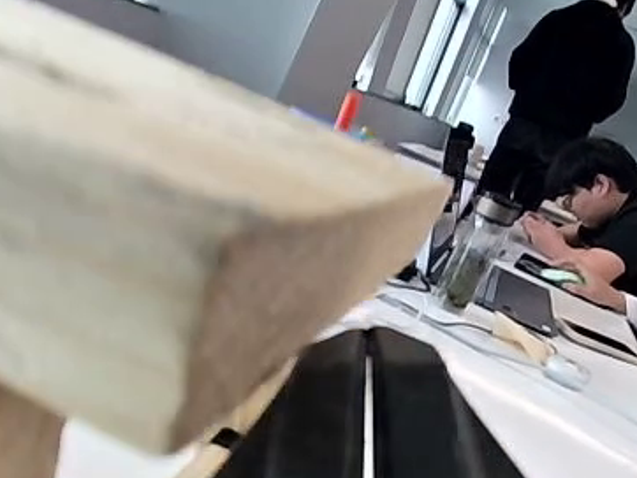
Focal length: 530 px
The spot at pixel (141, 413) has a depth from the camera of 5.0 centimeters.
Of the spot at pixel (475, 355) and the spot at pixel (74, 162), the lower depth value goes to the spot at pixel (74, 162).
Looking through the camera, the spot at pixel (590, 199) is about 148.7 centimeters away.
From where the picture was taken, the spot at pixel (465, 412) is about 6.8 centimeters away.
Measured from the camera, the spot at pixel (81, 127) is 5.6 centimeters away.
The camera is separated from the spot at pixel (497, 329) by 78.5 centimeters.
